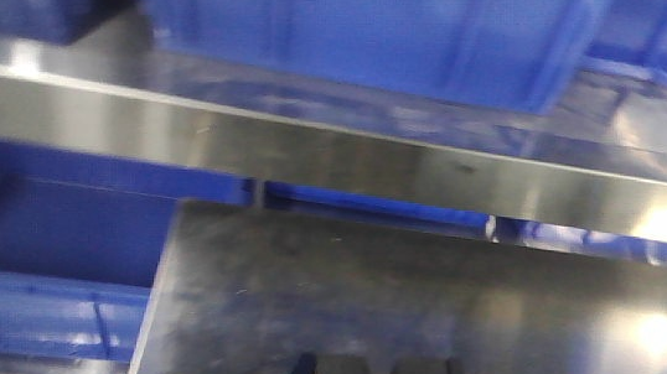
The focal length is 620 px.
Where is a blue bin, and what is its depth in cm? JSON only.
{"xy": [506, 51], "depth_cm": 40.0}
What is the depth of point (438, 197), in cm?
46.6
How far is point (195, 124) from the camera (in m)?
0.419
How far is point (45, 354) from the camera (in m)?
0.819
